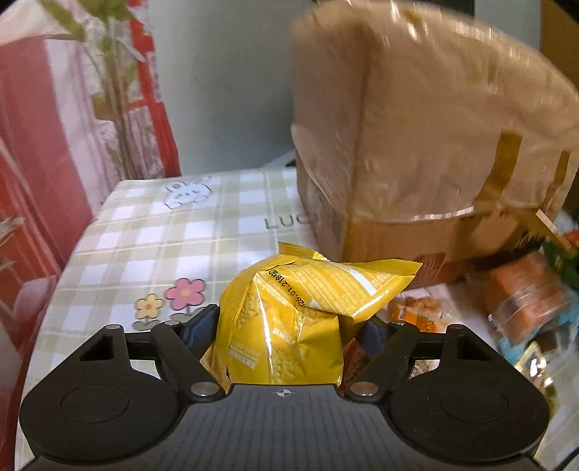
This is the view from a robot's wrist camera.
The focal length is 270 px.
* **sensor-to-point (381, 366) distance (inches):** 2.7
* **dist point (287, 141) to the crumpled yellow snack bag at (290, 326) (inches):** 62.2
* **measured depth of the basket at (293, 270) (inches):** basket not found
